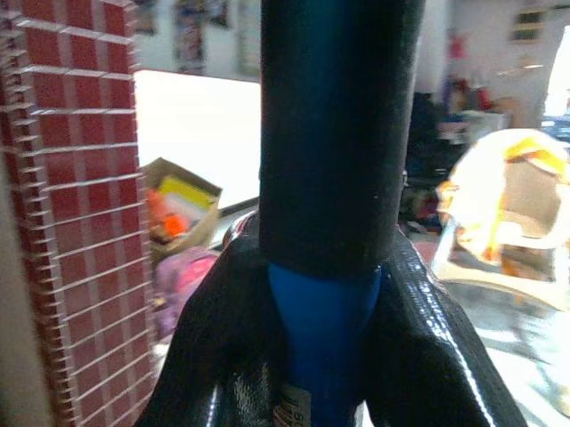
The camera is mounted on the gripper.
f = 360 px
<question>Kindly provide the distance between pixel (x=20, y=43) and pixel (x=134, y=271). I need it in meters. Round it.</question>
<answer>0.39</answer>
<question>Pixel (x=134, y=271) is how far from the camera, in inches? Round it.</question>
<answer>26</answer>
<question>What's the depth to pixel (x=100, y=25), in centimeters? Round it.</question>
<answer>52</answer>
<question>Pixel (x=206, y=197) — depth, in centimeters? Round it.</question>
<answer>117</answer>
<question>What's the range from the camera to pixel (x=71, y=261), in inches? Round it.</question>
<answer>22</answer>
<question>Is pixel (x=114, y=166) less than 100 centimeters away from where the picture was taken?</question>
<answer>Yep</answer>
